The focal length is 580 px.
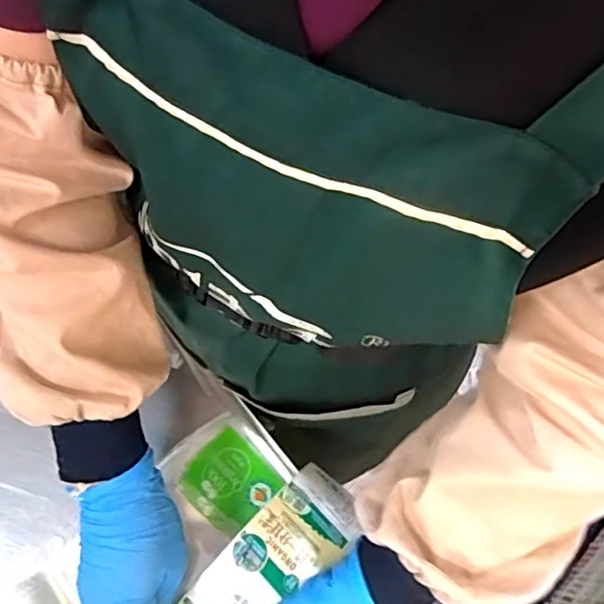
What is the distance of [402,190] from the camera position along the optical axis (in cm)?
23.7

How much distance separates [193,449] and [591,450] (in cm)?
30.4

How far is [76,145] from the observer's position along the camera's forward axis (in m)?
0.31

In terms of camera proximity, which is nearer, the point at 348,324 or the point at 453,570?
the point at 348,324

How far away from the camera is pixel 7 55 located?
0.28 meters

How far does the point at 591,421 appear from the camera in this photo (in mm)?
315

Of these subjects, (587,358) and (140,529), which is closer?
(587,358)

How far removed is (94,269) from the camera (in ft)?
1.14

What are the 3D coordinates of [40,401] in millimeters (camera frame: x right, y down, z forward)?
(-160, 61, 350)

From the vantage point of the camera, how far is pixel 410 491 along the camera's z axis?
1.166 ft

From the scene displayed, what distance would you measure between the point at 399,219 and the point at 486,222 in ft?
0.12

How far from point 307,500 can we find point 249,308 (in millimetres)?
202

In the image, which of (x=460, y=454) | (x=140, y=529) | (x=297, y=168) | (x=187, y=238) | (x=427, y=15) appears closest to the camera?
(x=427, y=15)

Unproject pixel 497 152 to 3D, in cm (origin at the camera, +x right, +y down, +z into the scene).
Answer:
(7.2, -5.6, 21.7)

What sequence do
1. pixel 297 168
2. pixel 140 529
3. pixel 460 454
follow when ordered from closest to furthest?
1. pixel 297 168
2. pixel 460 454
3. pixel 140 529

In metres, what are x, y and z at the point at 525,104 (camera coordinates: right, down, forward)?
(0.078, -0.070, 0.206)

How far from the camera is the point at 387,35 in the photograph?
0.645 feet

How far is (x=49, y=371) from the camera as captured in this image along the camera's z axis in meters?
0.36

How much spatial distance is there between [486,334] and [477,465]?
84 millimetres

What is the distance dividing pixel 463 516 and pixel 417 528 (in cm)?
3.0

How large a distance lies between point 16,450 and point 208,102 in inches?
15.82

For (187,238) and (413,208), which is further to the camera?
(187,238)

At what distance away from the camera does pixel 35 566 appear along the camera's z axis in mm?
454
